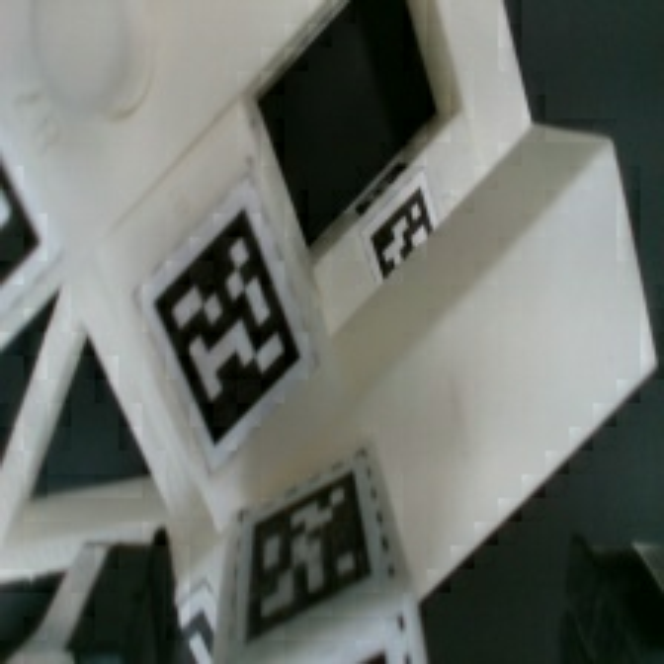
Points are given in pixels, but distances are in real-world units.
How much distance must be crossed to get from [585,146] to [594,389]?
29 mm

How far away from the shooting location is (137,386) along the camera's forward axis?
9.7 cm

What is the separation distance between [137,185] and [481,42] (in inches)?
4.66

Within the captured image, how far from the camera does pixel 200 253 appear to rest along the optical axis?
8.8 centimetres

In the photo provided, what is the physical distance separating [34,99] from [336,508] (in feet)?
0.214

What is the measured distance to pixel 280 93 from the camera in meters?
0.180

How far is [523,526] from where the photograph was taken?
22.4 centimetres

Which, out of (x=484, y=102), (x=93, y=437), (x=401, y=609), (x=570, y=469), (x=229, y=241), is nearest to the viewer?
(x=401, y=609)

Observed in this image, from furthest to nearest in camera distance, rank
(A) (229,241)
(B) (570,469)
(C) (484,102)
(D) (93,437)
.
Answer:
(B) (570,469) → (D) (93,437) → (C) (484,102) → (A) (229,241)

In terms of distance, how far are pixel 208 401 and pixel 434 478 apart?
48 millimetres

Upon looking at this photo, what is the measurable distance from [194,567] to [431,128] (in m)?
0.125

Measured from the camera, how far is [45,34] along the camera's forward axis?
0.222 feet

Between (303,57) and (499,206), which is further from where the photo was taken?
(303,57)

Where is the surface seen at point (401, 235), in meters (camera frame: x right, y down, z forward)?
(0.023, -0.018, 0.166)

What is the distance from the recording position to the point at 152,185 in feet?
0.277

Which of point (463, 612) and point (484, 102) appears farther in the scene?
point (463, 612)

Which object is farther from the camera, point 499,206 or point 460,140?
point 460,140

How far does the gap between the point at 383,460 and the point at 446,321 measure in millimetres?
21

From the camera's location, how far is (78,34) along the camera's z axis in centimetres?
6.8

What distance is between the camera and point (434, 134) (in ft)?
0.554

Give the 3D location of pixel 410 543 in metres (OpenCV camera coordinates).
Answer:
(0.016, 0.026, 0.102)

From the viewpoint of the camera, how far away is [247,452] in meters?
0.096

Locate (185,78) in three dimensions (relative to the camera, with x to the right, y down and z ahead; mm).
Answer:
(-26, -24, 82)
